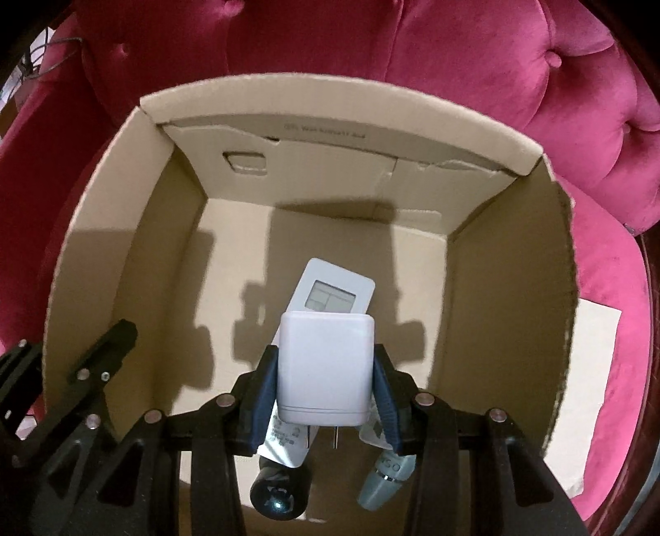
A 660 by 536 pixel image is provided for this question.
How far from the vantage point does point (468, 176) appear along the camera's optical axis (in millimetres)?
111

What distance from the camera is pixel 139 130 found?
94 mm

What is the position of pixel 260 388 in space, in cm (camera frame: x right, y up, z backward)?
(-2.4, -3.8, -8.7)

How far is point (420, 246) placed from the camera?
0.597ft

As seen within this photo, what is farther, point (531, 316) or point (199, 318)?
point (199, 318)

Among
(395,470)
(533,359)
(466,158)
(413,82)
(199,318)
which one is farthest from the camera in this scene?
(413,82)

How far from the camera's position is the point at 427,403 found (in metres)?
0.074

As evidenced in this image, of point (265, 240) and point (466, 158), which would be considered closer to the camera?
point (466, 158)

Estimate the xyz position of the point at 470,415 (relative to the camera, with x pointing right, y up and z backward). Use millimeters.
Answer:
(51, -46, -70)

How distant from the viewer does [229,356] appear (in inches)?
6.57

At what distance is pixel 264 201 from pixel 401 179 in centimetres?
10.5

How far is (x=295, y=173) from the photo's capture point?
5.82 inches

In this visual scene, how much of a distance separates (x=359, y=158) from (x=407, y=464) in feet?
0.600

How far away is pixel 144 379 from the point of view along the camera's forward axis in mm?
141

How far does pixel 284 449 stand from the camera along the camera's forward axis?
0.425ft

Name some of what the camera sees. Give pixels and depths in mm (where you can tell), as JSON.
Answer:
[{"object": "white plug charger", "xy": [326, 375], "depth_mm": 101}, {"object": "white remote control", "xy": [336, 289], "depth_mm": 160}, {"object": "grey-teal tube", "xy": [384, 483], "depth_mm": 122}, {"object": "black cylinder", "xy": [281, 495], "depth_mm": 111}, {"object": "white sheet", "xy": [594, 371]}, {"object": "open cardboard box", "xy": [124, 256], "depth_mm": 107}]

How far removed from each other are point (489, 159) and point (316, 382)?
130mm

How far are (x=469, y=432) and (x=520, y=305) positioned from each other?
0.062 meters
